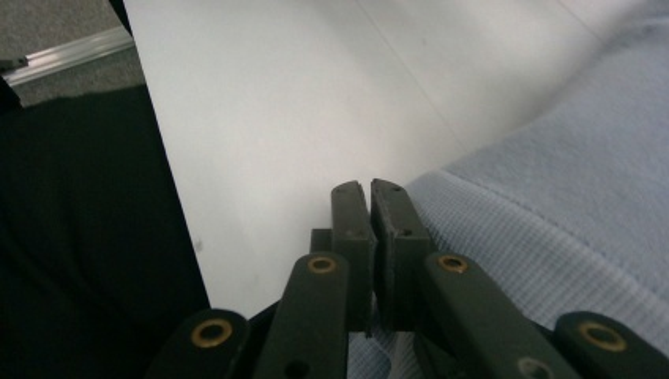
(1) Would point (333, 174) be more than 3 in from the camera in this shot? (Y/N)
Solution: Y
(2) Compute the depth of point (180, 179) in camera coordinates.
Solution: 0.134 m
